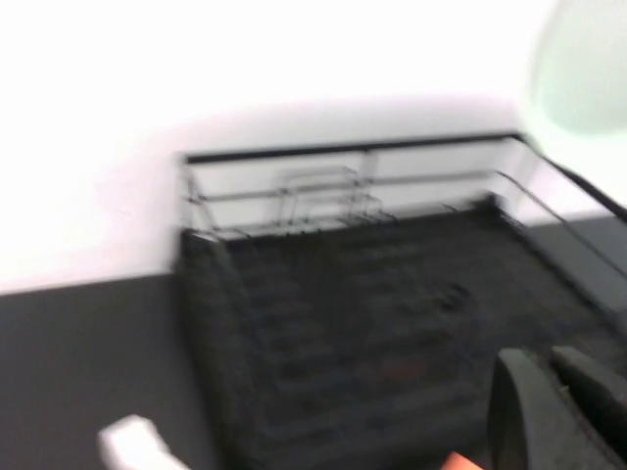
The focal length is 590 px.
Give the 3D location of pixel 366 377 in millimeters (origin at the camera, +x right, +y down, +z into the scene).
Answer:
(54, 127, 555)

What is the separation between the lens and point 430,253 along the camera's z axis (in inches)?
28.85

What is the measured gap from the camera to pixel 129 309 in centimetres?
59.4

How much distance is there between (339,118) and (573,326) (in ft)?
1.124

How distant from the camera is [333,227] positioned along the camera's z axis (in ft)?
2.412

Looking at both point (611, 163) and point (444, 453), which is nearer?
point (444, 453)

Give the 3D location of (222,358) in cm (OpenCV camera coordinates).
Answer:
(-7.9, 10.6, 53.9)

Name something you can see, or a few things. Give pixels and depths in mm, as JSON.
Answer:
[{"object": "plate", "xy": [588, 69], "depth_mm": 724}, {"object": "rack", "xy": [343, 151], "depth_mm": 657}]

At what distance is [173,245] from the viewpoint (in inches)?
25.64

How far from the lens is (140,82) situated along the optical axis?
537 millimetres

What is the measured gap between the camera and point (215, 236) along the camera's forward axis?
26.15 inches

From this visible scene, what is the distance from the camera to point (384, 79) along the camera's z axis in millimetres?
627

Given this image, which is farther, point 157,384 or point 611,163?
point 611,163

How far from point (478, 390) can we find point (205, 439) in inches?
10.15

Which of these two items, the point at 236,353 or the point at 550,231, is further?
the point at 550,231

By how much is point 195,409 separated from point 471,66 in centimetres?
46.2

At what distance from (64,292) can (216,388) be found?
206mm

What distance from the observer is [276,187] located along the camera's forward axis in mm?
661
